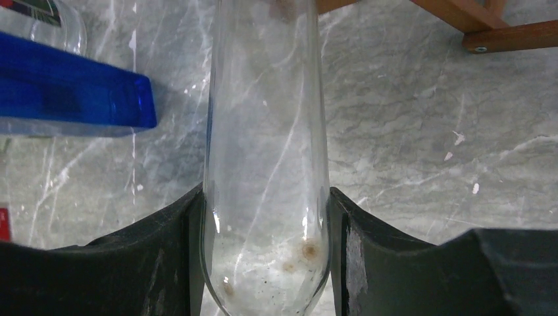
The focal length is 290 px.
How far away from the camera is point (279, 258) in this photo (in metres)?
0.106

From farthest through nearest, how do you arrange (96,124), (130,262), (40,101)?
(96,124) > (40,101) > (130,262)

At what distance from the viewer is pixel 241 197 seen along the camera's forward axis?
0.111 metres

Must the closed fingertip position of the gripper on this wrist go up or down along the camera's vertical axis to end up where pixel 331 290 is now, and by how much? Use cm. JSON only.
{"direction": "down", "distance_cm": 10.3}

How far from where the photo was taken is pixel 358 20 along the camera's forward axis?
0.243 metres

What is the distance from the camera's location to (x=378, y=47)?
23.9 centimetres

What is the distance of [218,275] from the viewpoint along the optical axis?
10.7cm

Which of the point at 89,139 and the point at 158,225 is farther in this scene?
the point at 89,139

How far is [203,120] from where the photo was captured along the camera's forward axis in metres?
0.293

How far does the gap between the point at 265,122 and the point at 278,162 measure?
1.7cm

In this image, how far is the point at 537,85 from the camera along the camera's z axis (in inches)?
8.14

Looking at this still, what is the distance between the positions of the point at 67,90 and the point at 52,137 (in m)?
0.191

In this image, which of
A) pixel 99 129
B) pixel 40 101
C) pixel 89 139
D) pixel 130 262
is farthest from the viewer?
pixel 89 139

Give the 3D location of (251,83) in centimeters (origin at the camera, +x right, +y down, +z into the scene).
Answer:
(-1.4, -3.1, 12.0)

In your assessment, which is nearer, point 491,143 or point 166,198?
point 491,143

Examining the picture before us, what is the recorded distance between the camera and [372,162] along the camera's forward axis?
0.244 m

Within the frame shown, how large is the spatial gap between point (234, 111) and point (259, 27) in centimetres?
4.1

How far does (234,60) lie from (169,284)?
0.295ft

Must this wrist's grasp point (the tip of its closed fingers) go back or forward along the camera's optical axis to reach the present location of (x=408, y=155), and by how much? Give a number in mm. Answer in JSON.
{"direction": "forward", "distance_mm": 86}

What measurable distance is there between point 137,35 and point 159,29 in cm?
3.1

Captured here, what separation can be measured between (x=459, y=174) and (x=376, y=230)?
17.6cm

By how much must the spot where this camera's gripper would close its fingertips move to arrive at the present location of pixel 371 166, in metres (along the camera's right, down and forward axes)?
(0.080, -0.011, 0.095)

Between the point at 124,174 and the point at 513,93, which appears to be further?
the point at 124,174

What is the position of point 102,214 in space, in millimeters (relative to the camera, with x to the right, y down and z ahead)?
(-219, 70, 341)

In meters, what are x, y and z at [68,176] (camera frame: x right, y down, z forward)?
(-0.273, 0.025, 0.357)

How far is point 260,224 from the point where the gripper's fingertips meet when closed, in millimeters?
42

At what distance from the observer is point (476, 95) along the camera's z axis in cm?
21.9
